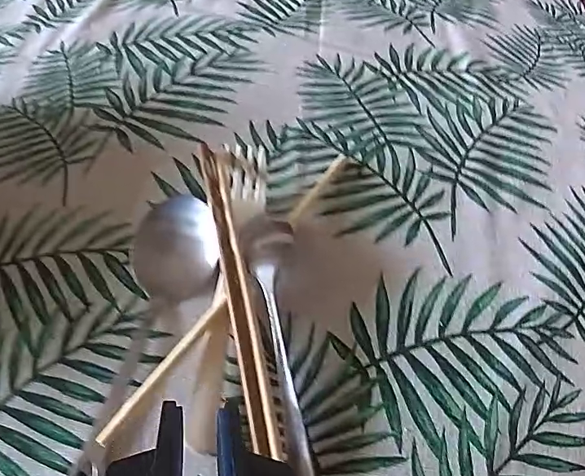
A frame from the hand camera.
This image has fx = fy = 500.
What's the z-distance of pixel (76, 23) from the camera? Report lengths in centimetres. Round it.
about 38 cm
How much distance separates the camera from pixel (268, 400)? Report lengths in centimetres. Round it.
about 19 cm
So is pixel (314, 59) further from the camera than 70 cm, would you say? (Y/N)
N
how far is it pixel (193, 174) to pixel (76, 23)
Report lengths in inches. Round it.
about 9 in
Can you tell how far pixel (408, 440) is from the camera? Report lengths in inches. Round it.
about 8 in
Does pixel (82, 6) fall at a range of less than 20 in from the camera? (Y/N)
Y
